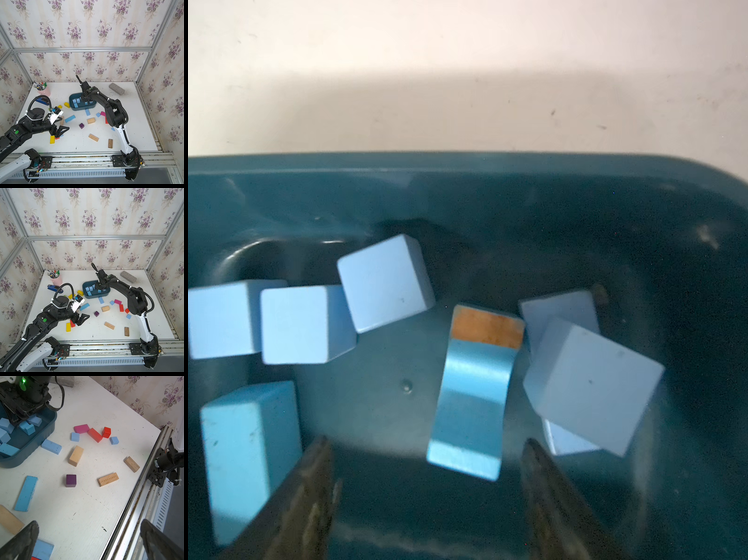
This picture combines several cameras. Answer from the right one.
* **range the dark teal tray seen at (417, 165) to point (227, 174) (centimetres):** 6
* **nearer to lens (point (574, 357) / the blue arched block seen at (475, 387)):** point (574, 357)
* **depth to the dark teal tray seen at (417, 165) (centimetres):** 9
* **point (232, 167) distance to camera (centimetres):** 9
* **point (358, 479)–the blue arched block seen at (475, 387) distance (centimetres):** 8
